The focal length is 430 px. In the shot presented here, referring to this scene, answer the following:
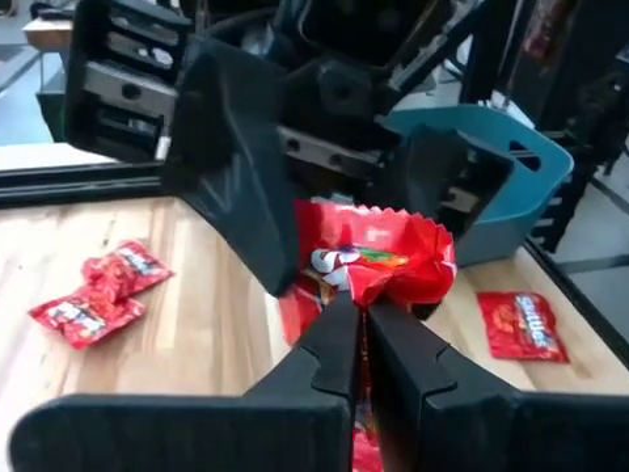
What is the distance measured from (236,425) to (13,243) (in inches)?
23.18

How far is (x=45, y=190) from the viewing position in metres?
0.570

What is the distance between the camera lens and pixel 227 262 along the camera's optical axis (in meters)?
0.484

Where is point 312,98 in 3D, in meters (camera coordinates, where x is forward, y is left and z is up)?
(0.169, 0.001, 0.054)

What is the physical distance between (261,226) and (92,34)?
0.300 ft

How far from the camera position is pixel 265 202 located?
4.60 inches

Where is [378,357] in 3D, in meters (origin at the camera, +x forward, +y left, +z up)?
(0.084, -0.013, -0.024)

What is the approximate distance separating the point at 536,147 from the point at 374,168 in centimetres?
38.8

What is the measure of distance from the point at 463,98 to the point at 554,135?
0.243m

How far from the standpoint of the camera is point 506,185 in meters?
0.529

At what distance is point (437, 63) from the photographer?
0.538 meters

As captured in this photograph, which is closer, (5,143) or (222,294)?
(222,294)

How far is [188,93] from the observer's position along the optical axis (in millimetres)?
138

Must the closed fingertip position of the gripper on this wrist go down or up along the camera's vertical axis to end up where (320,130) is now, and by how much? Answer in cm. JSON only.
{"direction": "up", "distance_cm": 6.3}

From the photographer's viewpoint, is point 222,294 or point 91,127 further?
point 222,294

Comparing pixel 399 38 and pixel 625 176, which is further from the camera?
pixel 625 176

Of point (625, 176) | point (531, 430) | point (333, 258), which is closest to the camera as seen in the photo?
point (531, 430)

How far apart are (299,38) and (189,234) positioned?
1.290 ft

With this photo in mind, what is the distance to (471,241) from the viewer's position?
1.445 ft

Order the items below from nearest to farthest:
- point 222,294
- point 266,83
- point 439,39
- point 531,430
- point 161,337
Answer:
point 531,430 → point 266,83 → point 161,337 → point 222,294 → point 439,39

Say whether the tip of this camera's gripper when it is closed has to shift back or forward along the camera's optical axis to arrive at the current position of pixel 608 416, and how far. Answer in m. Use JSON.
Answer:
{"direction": "back", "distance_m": 0.074}

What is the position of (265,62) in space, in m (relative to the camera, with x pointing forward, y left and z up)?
(0.139, 0.016, 0.057)

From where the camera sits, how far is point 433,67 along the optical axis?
0.541 m

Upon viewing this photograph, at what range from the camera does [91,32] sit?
14.2 centimetres

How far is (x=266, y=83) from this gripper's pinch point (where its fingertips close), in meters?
0.081

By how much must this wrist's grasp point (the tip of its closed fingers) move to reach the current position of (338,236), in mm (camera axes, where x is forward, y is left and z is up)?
(6, 6, 20)

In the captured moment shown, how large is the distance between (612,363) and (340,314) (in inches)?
16.07
